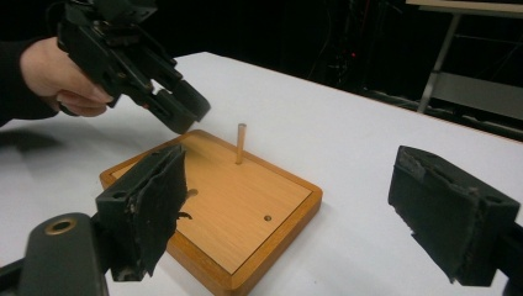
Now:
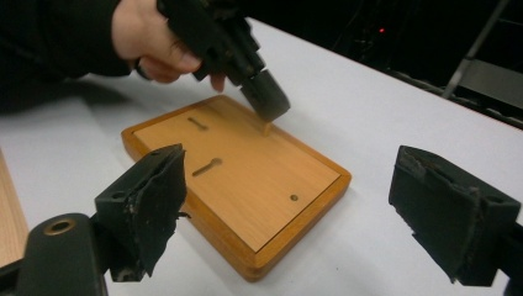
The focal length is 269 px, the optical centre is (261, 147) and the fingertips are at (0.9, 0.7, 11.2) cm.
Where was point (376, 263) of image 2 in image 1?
[355, 272]
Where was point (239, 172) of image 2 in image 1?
[214, 199]
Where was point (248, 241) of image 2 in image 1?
[224, 264]
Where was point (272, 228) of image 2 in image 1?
[247, 249]
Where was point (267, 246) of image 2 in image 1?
[242, 267]
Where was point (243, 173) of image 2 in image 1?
[218, 200]
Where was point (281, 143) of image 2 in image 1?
[254, 168]
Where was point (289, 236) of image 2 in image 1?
[264, 255]
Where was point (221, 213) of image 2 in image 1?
[197, 241]
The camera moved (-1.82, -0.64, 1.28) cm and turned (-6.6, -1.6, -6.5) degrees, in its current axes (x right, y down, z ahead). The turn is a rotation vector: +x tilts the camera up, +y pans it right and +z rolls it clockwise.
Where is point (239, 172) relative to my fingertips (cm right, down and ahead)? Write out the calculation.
Match in image 1: (214, 199)
Lens distortion: small
Without the rotation = (214, 199) rotated by (6.6, 1.6, 6.5) degrees = (219, 162)
Disparity in x = 219 - 239 = -20 px
Pixels from centre = 219 - 261 = -42 px
Depth = (focal length · move right - pixels from centre · move ahead) / disparity = (269 · (-1.82) - (-42) · 1.28) / (-20) = (-489.58 - (-53.76)) / (-20) = -435.82 / (-20) = 21.8 cm
Right of the camera = (x - centre x) · depth / focal length = (239 - 261) · 21.8 / 269 = -1.8 cm
Down from the camera = (y - centre y) · depth / focal length = (172 - 147) · 21.8 / 269 = 2.0 cm
Offset = (right, down, depth) - fingertips = (-1.8, 2.0, 21.8) - (0.9, 0.7, 11.2) = (-2.7, 1.3, 10.6) cm
Is that point where the fingertips would close? no
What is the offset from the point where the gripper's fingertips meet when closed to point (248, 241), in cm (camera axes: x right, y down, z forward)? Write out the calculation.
Match in image 1: (224, 264)
Lens distortion: small
Without the rotation = (224, 264) rotated by (6.6, 1.6, 6.5) degrees = (222, 224)
Disparity in x = 222 - 248 = -26 px
Pixels from centre = 222 - 261 = -39 px
Depth = (focal length · move right - pixels from centre · move ahead) / disparity = (269 · (-1.82) - (-39) · 1.28) / (-26) = (-489.58 - (-49.92)) / (-26) = -439.66 / (-26) = 16.9 cm
Right of the camera = (x - centre x) · depth / focal length = (248 - 261) · 16.9 / 269 = -0.8 cm
Down from the camera = (y - centre y) · depth / focal length = (241 - 147) · 16.9 / 269 = 5.9 cm
Offset = (right, down, depth) - fingertips = (-0.8, 5.9, 16.9) - (0.9, 0.7, 11.2) = (-1.7, 5.2, 5.7) cm
Is that point where the fingertips would close? no
